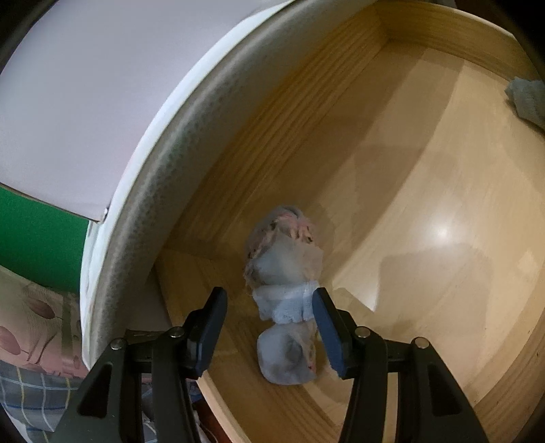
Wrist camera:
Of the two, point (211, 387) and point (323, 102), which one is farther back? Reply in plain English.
I'd go with point (323, 102).
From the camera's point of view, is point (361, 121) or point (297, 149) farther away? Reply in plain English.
Point (297, 149) sits farther back.
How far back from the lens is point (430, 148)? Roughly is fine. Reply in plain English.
4 inches from the camera.
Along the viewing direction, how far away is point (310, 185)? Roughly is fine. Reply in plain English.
I'd say 6 inches.
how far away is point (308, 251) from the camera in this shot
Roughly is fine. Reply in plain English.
Depth: 5 inches.
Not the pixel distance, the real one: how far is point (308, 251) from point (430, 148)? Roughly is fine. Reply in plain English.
5 inches or so.
